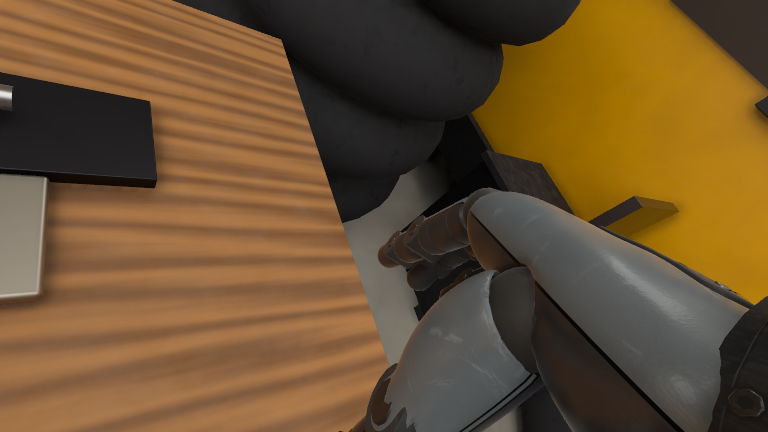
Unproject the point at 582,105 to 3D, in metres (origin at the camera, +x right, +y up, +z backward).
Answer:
(0.886, 0.493, -1.605)

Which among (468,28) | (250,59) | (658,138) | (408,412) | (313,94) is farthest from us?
(658,138)

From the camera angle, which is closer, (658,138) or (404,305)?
(658,138)

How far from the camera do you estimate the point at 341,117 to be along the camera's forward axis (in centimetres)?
114.7

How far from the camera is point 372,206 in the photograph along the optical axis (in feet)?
5.46

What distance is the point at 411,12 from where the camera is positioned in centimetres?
93.9

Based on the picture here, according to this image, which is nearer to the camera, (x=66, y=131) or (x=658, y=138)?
(x=66, y=131)

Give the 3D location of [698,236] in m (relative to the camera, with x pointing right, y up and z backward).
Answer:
(1.136, -0.074, -1.298)

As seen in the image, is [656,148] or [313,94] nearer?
[313,94]

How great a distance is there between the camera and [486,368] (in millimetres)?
80

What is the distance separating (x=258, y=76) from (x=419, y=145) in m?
0.78

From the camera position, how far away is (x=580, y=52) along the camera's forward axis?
161.6 centimetres

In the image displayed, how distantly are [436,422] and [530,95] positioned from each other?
1.96 m

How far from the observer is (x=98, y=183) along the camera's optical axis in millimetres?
426

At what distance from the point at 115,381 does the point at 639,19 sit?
194.3 cm

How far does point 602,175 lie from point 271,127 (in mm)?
1443

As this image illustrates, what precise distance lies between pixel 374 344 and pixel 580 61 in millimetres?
1662

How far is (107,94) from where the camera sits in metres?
0.48

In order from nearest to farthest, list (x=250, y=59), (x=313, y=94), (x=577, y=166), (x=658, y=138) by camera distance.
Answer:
(x=250, y=59), (x=313, y=94), (x=658, y=138), (x=577, y=166)

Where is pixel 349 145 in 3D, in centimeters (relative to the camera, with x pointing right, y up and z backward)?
(-11.4, 23.3, -118.8)

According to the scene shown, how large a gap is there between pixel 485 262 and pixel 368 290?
1.58m

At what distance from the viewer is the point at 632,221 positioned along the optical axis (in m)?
1.18

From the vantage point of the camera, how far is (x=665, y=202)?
50.16 inches
